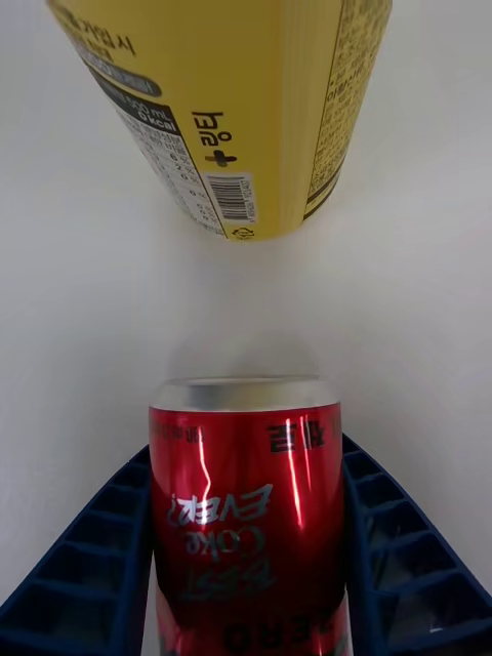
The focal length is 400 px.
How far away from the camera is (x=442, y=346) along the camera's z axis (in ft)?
0.449

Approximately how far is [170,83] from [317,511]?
0.092m

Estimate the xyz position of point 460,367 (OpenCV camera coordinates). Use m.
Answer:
(0.073, 0.013, 0.136)

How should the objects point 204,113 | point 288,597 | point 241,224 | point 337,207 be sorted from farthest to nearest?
1. point 337,207
2. point 241,224
3. point 288,597
4. point 204,113

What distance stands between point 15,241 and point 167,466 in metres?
0.112

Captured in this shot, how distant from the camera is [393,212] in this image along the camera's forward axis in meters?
0.142

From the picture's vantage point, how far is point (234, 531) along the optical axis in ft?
0.294

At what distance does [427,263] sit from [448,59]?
0.250 ft

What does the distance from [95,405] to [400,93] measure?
15.9cm

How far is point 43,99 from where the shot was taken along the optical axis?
0.158 meters

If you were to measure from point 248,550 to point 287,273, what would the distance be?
89 mm

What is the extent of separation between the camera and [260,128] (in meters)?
0.073

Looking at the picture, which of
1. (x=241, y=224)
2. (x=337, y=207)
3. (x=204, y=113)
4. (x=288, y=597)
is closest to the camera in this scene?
(x=204, y=113)

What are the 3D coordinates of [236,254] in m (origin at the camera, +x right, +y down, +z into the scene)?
(-0.003, -0.027, 0.146)

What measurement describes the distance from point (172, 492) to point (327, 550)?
4.0cm

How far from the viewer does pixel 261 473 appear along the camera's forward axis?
0.301 feet

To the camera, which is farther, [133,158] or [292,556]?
[133,158]

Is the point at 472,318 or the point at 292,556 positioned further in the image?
the point at 472,318

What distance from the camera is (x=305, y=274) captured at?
14.3 cm

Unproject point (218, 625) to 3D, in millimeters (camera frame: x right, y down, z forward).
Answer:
(-6, 65, 87)

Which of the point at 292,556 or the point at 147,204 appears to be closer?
the point at 292,556

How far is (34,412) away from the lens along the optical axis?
0.483 feet

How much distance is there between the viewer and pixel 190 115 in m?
0.069
